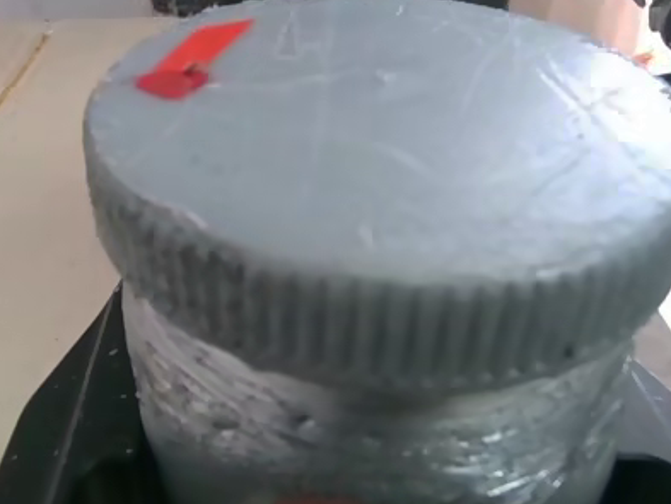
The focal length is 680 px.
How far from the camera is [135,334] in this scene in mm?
59

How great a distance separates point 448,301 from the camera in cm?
5.1

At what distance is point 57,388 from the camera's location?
66mm

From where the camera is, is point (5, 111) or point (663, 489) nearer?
point (663, 489)

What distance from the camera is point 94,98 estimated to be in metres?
0.058

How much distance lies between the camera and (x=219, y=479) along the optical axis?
58 mm

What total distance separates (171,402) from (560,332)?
32 mm

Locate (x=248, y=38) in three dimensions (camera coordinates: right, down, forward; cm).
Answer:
(-0.8, -2.0, 6.3)

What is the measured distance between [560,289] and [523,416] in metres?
0.012

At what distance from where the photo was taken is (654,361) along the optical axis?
0.286 m

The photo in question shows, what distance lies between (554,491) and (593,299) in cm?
1.8

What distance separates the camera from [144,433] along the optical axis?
0.062 m

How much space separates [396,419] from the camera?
56mm

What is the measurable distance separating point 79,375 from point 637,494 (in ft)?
0.180

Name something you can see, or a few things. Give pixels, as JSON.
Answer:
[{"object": "jar", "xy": [381, 472]}]

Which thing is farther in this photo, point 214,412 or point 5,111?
point 5,111

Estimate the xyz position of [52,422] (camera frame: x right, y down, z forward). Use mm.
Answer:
(-27, 16, 62)
